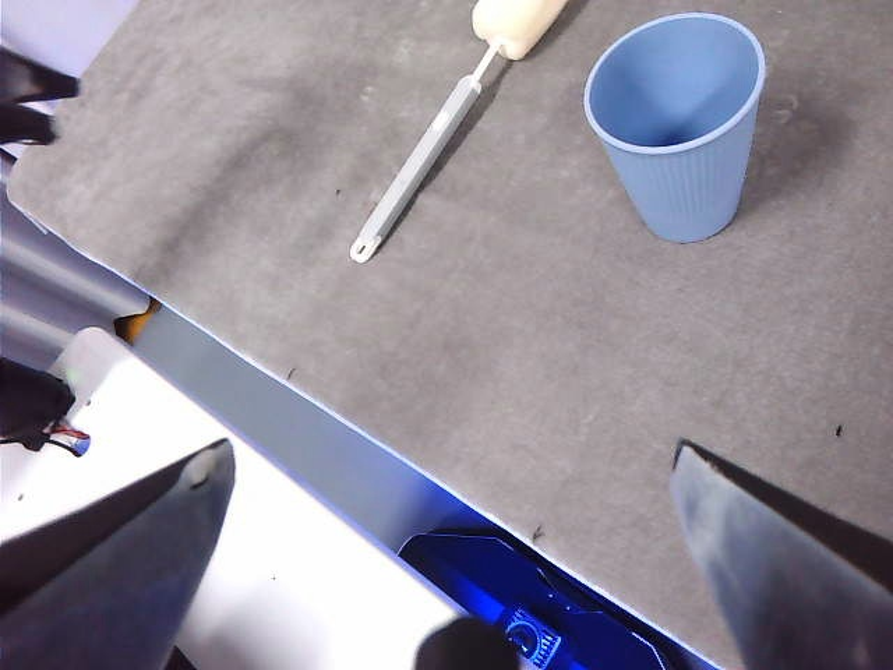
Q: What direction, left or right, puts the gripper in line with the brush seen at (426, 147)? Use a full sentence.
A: Relative to the gripper, the brush seen at (426, 147) is on the left.
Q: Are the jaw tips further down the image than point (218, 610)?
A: No.
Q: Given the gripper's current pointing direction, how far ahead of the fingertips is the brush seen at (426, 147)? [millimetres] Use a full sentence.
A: The along-axis distance from the fingertips to the brush seen at (426, 147) works out to 397 mm.
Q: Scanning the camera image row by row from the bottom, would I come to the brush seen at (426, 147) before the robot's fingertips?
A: No.
